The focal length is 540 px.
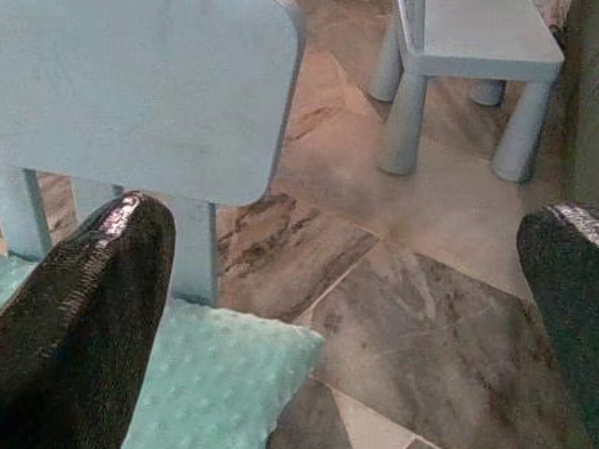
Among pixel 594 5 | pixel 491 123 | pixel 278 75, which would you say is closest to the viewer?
pixel 278 75

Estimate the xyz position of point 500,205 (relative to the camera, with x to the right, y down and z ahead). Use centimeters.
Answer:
(40.2, -3.7, 107.5)

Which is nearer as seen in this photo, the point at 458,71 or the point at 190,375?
the point at 190,375

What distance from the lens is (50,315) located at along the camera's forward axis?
6.4 cm

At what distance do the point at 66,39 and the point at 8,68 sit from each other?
6.5 centimetres

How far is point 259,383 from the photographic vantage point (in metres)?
0.455

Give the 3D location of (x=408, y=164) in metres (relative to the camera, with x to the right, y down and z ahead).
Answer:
(0.225, -0.124, 1.106)

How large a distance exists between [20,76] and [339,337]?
639 mm

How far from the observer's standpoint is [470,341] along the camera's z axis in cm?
90.3

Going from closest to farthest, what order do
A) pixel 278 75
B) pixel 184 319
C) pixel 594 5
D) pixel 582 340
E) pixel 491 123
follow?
pixel 582 340, pixel 278 75, pixel 184 319, pixel 594 5, pixel 491 123

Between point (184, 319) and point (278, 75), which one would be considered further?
point (184, 319)

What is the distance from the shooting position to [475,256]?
100.1 cm

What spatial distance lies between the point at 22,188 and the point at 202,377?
0.817ft

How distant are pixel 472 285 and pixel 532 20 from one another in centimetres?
51.1

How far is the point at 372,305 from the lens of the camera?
93.8 centimetres

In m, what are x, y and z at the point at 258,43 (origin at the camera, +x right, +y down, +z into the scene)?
(-0.029, -0.125, 0.364)

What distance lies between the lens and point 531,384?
2.837 ft

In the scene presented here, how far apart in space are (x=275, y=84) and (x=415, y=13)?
61.8 cm

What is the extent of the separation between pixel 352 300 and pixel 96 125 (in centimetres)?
61.0

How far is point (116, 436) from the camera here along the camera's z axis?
0.079 meters

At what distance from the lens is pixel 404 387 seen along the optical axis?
33.79 inches

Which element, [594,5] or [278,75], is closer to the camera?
[278,75]

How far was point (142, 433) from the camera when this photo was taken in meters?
0.419
